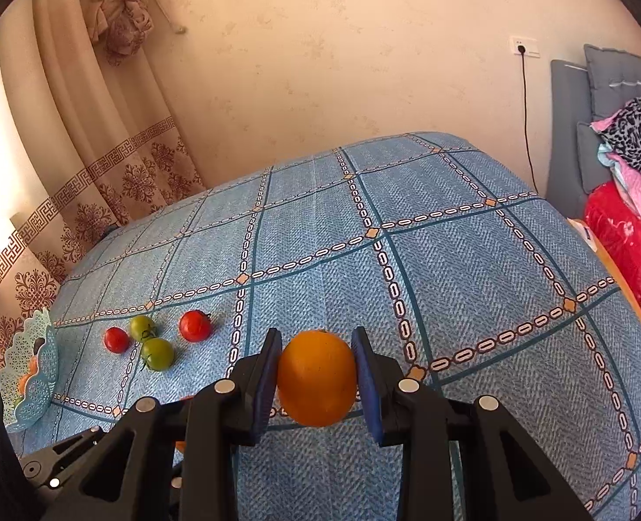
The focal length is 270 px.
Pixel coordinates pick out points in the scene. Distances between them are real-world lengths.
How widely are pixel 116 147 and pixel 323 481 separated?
899 millimetres

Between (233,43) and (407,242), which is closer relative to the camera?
(407,242)

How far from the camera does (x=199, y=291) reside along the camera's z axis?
0.844ft

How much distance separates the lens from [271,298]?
225 millimetres

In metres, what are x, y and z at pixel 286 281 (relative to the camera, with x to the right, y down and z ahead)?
(-0.029, 0.018, 0.233)

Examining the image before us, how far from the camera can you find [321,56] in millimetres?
783

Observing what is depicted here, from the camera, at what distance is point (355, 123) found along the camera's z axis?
952mm

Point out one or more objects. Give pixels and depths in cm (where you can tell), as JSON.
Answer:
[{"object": "tomatoes", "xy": [157, 354], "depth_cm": 18.3}, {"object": "basket", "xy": [35, 372]}]

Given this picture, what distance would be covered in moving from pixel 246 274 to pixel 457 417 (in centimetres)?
22.4

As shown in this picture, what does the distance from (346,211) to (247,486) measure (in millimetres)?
256

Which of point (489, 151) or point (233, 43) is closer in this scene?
point (233, 43)

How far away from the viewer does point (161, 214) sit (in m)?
0.470

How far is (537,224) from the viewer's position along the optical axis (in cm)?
18.7

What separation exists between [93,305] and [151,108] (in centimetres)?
90.6

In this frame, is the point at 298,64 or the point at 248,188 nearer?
the point at 248,188

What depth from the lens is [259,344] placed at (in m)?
0.192

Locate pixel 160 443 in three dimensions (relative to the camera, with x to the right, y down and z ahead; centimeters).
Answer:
(-4.6, 5.3, 5.4)

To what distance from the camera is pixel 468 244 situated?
0.197 m
